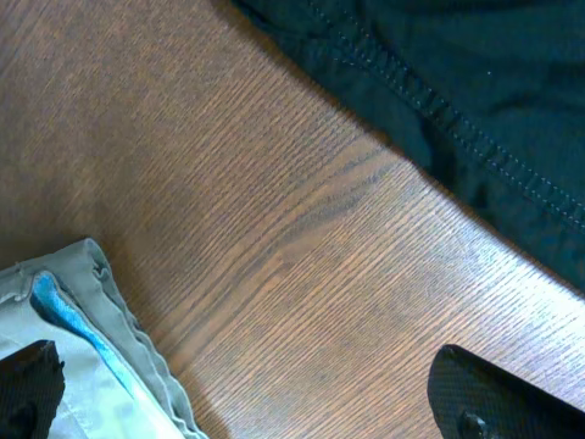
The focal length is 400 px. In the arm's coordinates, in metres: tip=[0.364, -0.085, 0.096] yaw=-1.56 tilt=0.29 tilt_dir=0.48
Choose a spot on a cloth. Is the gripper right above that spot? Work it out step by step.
Cloth: pixel (494, 83)
Where the gripper would land: (273, 251)
Error right in the image ≈ 0.095 m
Error up in the image ≈ 0.080 m
Image right, in the arm's axes = (cos(yaw), sin(yaw)) = (cos(-1.56), sin(-1.56)) = (0.011, -1.000)
Image up, in the arm's axes = (-sin(yaw), cos(yaw)) = (1.000, 0.011)
Move = error right · image right + error up · image up = 0.095 · (0.011, -1.000) + 0.080 · (1.000, 0.011) = (0.081, -0.094) m
New position = tip + move = (0.364, -0.085) + (0.081, -0.094) = (0.445, -0.179) m
Distance to move = √(0.081² + (-0.094)²) = 0.124 m
Lined up (within 0.02 m)? 0.124 ≥ 0.02, so no
